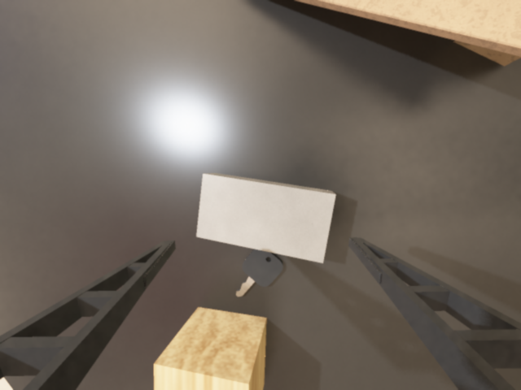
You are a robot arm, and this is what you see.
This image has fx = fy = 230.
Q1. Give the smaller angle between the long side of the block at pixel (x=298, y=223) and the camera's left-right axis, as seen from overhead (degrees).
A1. Approximately 8°

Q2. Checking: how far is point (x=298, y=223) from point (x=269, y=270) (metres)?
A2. Approximately 0.050 meters

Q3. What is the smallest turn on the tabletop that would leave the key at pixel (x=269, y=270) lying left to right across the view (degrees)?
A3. Approximately 52°

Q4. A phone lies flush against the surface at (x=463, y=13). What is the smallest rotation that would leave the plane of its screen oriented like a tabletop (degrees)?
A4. Approximately 17°

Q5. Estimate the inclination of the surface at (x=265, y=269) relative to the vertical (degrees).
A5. Approximately 90°

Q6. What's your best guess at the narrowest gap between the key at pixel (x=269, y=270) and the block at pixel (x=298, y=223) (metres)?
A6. Approximately 0.005 meters

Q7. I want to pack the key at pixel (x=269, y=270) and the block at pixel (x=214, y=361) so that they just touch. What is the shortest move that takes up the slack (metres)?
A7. Approximately 0.016 meters

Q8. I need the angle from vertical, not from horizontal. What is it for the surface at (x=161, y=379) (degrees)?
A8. Approximately 90°

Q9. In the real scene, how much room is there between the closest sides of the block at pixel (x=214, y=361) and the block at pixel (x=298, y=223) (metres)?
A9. Approximately 0.062 meters

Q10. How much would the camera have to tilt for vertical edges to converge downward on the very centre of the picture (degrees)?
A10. Approximately 13°

